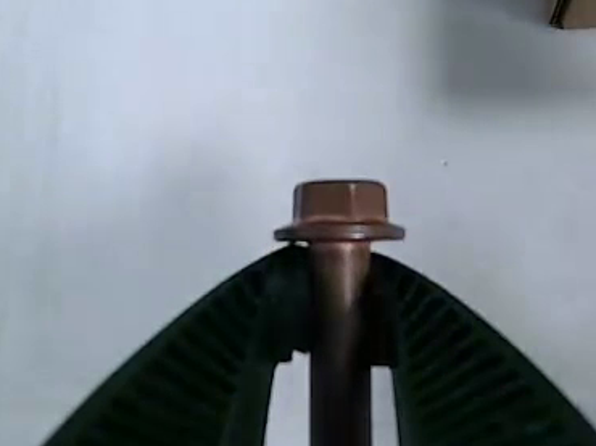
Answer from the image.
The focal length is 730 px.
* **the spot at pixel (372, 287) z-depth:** 12.4 cm
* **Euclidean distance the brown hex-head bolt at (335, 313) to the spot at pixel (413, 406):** 3.1 cm
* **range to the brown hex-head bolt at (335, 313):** 12.3 cm
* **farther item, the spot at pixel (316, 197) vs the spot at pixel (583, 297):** the spot at pixel (583, 297)
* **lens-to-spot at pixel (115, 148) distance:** 19.2 cm
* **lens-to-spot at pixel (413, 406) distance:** 9.4 cm
